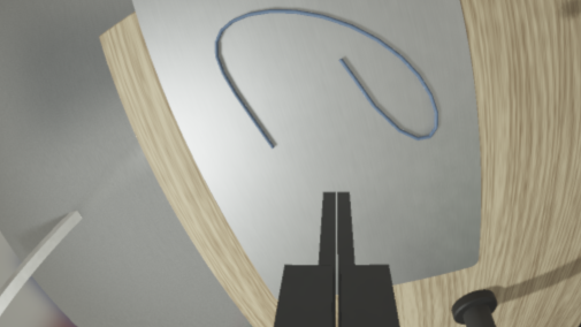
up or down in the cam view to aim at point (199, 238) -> Down.
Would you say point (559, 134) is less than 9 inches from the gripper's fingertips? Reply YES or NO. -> NO.
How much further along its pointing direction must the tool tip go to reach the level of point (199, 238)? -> Approximately 7.9 inches.
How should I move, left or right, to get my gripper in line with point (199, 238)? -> Left.
